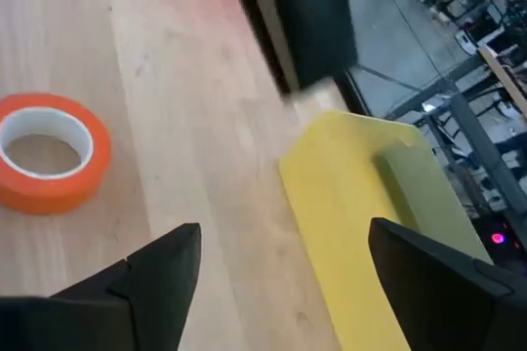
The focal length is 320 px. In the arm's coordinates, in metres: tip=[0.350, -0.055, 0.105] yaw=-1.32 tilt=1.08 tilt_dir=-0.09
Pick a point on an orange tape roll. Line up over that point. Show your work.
Orange tape roll: pixel (38, 151)
Where the gripper would land: (173, 300)
Offset right in the image: about -0.093 m
Offset up in the image: about 0.066 m
Image right, in the arm's axes = (cos(yaw), sin(yaw)) = (cos(-1.32), sin(-1.32)) = (0.248, -0.969)
Image up, in the arm's axes = (-sin(yaw), cos(yaw)) = (0.969, 0.248)
Move = offset right * image right + offset up * image up = -0.093 * (0.248, -0.969) + 0.066 * (0.969, 0.248) = (0.041, 0.106) m
Goal = tip + move = (0.350, -0.055) + (0.041, 0.106) = (0.391, 0.051) m
Distance to move = sqrt(0.041^2 + 0.106^2) = 0.114 m
Already lined up (within 0.02 m)? 0.114 >= 0.02, so no
